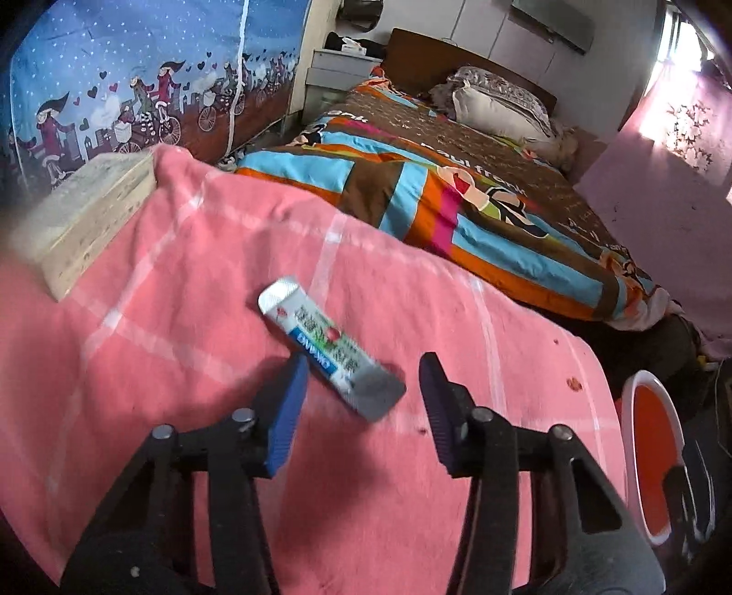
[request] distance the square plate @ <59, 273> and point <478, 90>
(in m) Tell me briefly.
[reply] I'd need a view that shows the square plate, and this one doesn't.
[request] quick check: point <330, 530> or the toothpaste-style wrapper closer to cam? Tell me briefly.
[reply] Point <330, 530> is the nearer one.
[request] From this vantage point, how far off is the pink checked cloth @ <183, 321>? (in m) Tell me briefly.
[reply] About 0.116 m from the camera.
